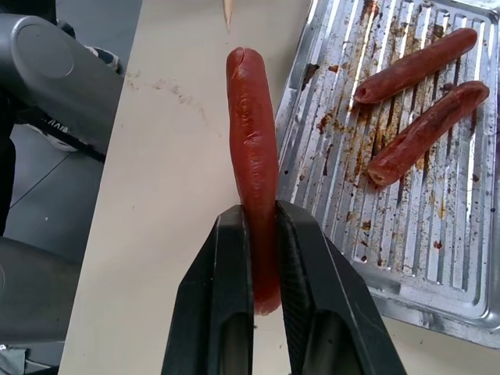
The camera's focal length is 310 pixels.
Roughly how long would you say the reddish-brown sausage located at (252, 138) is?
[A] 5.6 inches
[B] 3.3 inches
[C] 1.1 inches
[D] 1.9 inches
[B] 3.3 inches
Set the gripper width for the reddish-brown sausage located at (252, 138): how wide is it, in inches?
0.5 inches.
